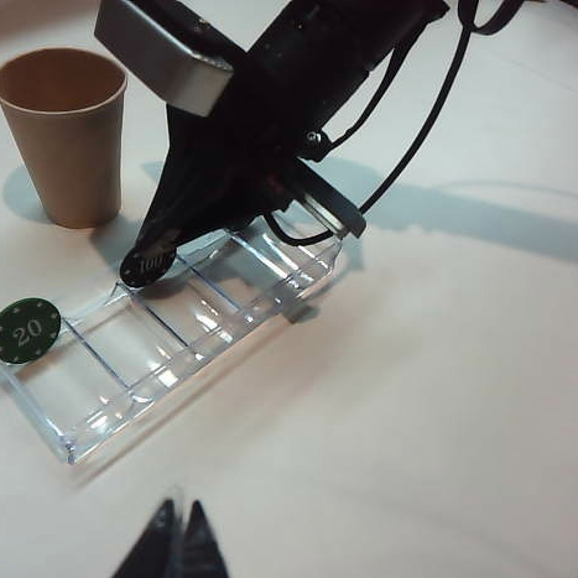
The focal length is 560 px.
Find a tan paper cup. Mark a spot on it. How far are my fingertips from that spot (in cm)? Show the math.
Where the fingertips would meet: at (179, 523), depth ≈ 9.5 cm
Tan paper cup: at (57, 93), depth ≈ 36.0 cm
Forward = object depth − fingertip depth = 36.0 − 9.5 = 26.5 cm
Right of the fingertips ≈ -10.4 cm
Down from the fingertips ≈ -16.9 cm
Distance = √(forward² + right² + down²) = √(26.5² + (-10.4)² + (-16.9)²) = 33.1 cm
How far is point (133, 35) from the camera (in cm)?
22.1
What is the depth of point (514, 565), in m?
0.254
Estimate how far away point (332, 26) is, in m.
0.257
